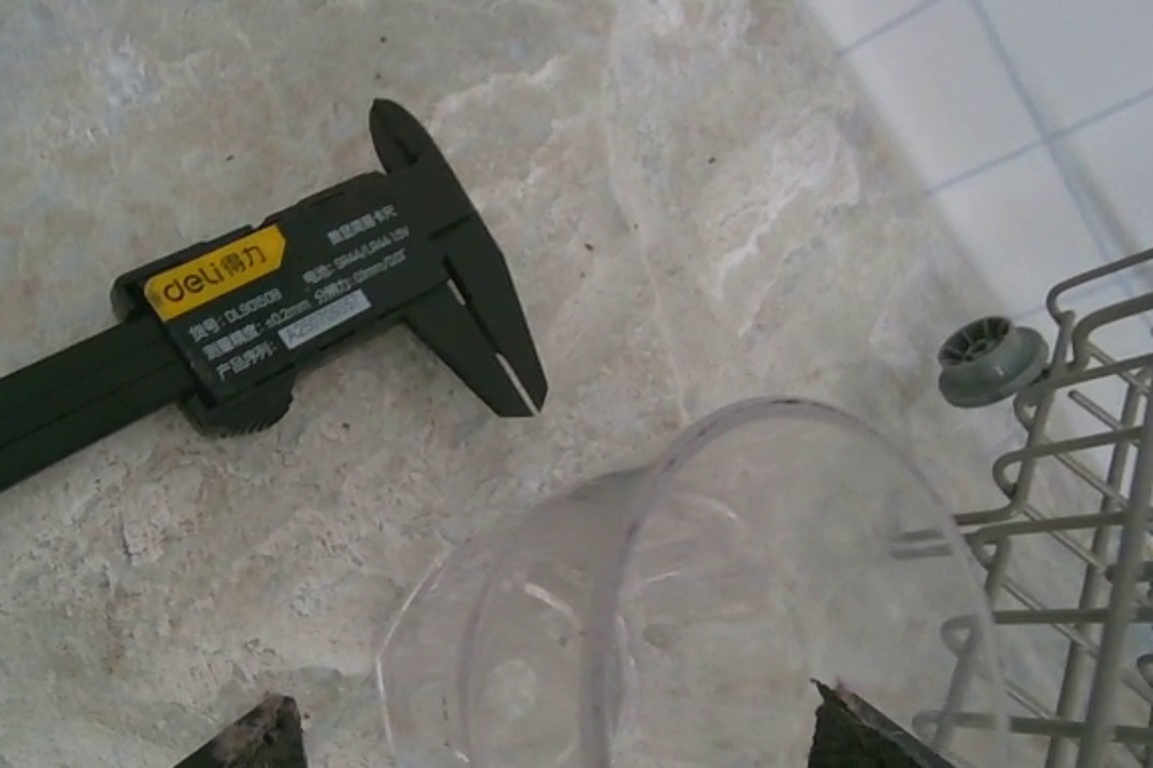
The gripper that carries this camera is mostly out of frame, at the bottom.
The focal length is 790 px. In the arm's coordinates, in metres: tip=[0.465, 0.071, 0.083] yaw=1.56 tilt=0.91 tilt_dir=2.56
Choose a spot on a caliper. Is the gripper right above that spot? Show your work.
Caliper: pixel (251, 311)
Where the gripper would land: (343, 710)
Gap right in the image ≈ -0.027 m
Gap up in the image ≈ 0.073 m
Image right, in the arm's axes = (cos(yaw), sin(yaw)) = (cos(1.56), sin(1.56)) = (0.011, 1.000)
Image up, in the arm's axes = (-sin(yaw), cos(yaw)) = (-1.000, 0.011)
Move = gap right · image right + gap up · image up = -0.027 · (0.011, 1.000) + 0.073 · (-1.000, 0.011) = (-0.073, -0.026) m
Goal = tip + move = (0.465, 0.071) + (-0.073, -0.026) = (0.392, 0.045) m
Length of the move = √((-0.073)² + (-0.026)²) = 0.077 m
Lined up (within 0.02 m)? 0.077 ≥ 0.02, so no
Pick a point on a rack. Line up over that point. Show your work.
Rack: pixel (1113, 582)
Where the gripper would land: (343, 710)
Gap right in the image ≈ 0.149 m
Gap up in the image ≈ 0.025 m
Image right, in the arm's axes = (cos(yaw), sin(yaw)) = (cos(1.56), sin(1.56)) = (0.011, 1.000)
Image up, in the arm's axes = (-sin(yaw), cos(yaw)) = (-1.000, 0.011)
Move = gap right · image right + gap up · image up = 0.149 · (0.011, 1.000) + 0.025 · (-1.000, 0.011) = (-0.023, 0.149) m
Goal = tip + move = (0.465, 0.071) + (-0.023, 0.149) = (0.442, 0.220) m
Length of the move = √((-0.023)² + 0.149²) = 0.151 m
Lined up before the move (within 0.02 m)? 0.151 ≥ 0.02, so no
